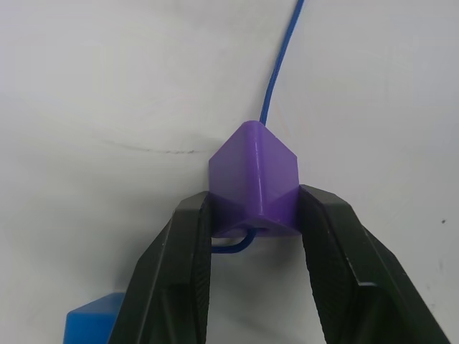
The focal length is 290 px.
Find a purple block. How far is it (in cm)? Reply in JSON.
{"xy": [254, 183], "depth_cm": 7.8}
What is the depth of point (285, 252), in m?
0.094
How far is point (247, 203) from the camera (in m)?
0.077
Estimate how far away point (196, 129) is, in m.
0.115
